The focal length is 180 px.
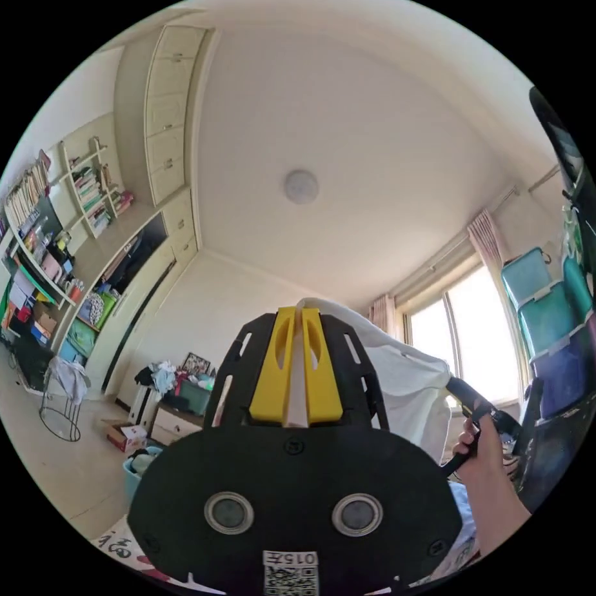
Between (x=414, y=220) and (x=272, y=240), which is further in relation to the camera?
(x=272, y=240)

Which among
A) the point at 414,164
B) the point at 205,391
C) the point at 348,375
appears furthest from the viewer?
the point at 205,391

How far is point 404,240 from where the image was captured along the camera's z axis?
2.213 metres

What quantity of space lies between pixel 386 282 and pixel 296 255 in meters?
1.602

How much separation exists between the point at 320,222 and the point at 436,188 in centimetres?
152.5

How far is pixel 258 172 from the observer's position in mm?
1804

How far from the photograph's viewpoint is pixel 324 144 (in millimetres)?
1433

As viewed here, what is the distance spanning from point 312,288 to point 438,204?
99.11 inches

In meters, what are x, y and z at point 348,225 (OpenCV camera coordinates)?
(0.661, -0.951, 2.229)

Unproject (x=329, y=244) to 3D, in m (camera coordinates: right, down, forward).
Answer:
(0.452, -0.779, 2.552)

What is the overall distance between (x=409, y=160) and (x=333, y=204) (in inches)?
40.62

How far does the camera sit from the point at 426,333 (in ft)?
7.727

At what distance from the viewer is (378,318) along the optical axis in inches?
121.96

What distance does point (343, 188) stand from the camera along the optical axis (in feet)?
5.990

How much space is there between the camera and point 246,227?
8.365 feet

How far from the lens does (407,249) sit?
231.3 centimetres

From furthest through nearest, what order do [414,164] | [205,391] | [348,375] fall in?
[205,391] > [414,164] > [348,375]

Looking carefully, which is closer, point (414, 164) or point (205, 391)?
point (414, 164)

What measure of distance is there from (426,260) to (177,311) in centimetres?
404.8

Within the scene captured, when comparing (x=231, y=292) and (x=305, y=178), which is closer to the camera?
(x=305, y=178)

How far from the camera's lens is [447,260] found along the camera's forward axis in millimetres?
2112

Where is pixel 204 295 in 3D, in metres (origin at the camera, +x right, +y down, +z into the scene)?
(-1.588, -0.056, 2.871)
